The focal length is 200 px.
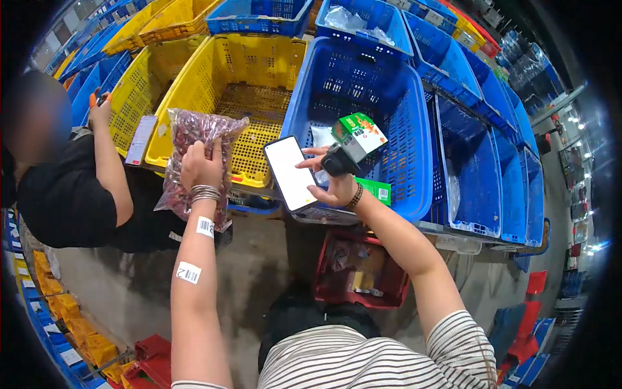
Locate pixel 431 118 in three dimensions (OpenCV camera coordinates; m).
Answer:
(0.501, -0.286, 0.622)

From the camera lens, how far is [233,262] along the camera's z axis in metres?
1.282

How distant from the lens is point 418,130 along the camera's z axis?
1.758 feet

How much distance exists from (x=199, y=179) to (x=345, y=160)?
270 millimetres

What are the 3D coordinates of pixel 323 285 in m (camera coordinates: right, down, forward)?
(0.146, 0.656, 1.283)

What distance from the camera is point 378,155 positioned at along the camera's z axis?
770mm

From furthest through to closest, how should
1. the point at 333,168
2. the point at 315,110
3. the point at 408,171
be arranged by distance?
the point at 315,110 → the point at 408,171 → the point at 333,168

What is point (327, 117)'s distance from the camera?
2.648 ft

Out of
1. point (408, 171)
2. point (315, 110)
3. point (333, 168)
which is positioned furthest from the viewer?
point (315, 110)

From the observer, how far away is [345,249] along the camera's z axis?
1.263m

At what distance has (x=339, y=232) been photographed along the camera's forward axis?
123.0 cm

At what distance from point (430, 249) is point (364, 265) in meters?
1.081

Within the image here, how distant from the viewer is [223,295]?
1.223m

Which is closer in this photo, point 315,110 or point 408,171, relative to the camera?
point 408,171

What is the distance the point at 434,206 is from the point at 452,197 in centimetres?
37.3

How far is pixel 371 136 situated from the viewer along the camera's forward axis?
0.689 m

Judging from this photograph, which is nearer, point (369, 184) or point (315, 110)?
point (369, 184)

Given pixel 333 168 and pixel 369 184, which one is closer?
pixel 333 168

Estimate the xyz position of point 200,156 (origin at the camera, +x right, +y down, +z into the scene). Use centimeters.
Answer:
(-19.3, -6.7, 33.8)

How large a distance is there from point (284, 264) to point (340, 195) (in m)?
1.082

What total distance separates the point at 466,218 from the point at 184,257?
3.404 ft

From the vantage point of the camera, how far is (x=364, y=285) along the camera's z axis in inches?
50.44

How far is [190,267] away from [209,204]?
13.1cm
